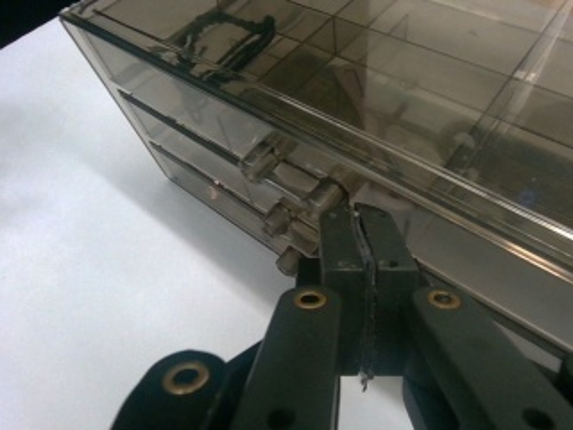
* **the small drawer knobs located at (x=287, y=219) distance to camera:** 15 centimetres.
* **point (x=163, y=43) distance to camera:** 14 centimetres.
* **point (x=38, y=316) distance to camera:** 21 centimetres.
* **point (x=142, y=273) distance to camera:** 21 centimetres.
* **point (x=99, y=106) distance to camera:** 29 centimetres.
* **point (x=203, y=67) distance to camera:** 13 centimetres.
